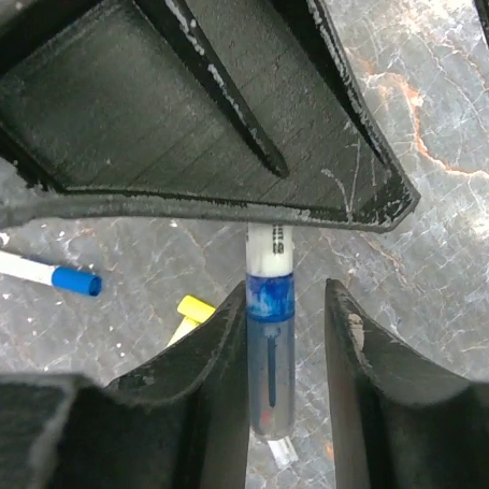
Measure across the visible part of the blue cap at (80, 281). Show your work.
Real span: about 3.5 cm
Opposite edges: (52, 274), (102, 287)
Span in pixels = sqrt((102 - 52)^2 + (287 - 274)^2) = 52 px
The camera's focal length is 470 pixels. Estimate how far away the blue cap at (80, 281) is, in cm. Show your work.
Distance = focal length * real span / span in pixels = 470 * 3.5 / 52 = 31.6 cm
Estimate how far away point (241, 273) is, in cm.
30.3
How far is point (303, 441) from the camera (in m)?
0.316
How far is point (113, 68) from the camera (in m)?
0.079
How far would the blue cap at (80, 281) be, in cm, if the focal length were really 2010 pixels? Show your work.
Distance = focal length * real span / span in pixels = 2010 * 3.5 / 52 = 135.3 cm
